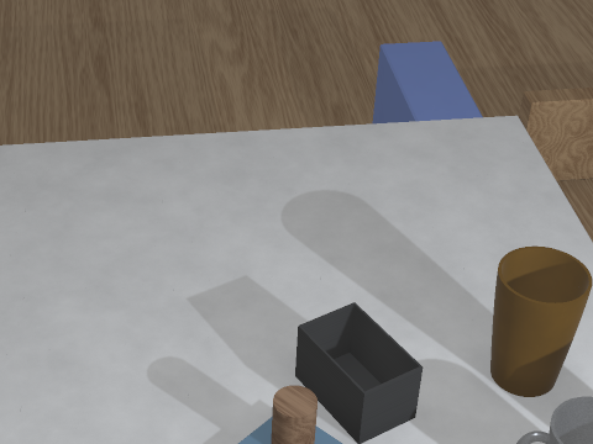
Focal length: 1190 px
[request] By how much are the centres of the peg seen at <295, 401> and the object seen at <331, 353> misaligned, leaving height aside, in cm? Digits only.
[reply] 10.8
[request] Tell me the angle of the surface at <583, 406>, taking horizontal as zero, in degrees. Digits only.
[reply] 85
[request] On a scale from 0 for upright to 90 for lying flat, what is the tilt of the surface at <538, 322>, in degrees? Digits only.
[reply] 4
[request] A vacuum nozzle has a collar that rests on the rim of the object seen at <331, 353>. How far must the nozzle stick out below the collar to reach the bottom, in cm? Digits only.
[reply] 7.2
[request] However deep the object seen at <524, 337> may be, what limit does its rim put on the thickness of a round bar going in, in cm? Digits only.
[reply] 8.8
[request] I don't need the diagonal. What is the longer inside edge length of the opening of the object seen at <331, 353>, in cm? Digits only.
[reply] 11.2
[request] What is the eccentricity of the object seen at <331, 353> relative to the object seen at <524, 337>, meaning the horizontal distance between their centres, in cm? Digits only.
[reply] 19.2
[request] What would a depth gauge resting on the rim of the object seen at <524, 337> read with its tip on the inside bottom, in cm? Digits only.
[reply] 13.5
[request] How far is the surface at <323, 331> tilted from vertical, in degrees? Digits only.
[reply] 0
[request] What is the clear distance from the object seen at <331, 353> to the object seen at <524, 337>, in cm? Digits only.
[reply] 10.0
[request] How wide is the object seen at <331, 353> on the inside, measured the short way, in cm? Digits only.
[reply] 6.9
